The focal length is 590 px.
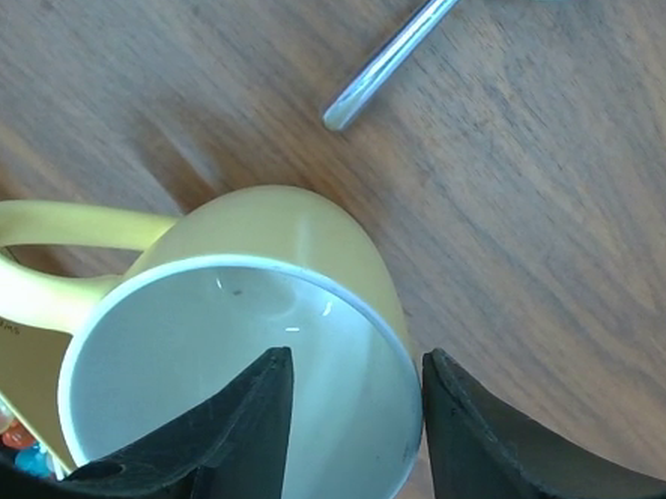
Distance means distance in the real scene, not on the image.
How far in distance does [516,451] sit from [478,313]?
156 millimetres

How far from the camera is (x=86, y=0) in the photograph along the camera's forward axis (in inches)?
7.80

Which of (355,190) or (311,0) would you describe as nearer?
(311,0)

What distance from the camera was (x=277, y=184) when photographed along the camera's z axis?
21.5cm

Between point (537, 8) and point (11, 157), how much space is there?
7.40 inches

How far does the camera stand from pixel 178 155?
21.4 cm

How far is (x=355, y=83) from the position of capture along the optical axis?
188mm

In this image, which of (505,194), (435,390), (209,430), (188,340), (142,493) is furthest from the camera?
(505,194)

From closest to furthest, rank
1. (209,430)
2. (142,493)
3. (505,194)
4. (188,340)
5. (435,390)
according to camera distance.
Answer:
1. (142,493)
2. (209,430)
3. (435,390)
4. (188,340)
5. (505,194)

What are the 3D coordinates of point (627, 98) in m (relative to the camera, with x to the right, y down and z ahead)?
(0.103, -0.053, 0.204)

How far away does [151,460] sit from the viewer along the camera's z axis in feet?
0.258

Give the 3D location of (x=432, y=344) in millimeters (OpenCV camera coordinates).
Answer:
(41, 39, 238)

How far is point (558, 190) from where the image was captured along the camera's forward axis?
0.215m

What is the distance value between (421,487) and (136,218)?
0.174 m

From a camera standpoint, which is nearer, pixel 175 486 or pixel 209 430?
pixel 175 486

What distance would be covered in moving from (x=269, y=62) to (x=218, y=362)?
0.103 metres

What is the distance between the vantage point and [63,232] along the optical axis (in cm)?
16.2

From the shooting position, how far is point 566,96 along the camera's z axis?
204 mm

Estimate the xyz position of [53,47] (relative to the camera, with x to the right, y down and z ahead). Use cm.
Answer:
(-9.2, -6.7, 20.3)

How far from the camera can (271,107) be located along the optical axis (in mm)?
208

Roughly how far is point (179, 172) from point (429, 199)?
0.090 metres

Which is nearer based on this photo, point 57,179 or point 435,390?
point 435,390

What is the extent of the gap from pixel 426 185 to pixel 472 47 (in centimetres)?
4.9
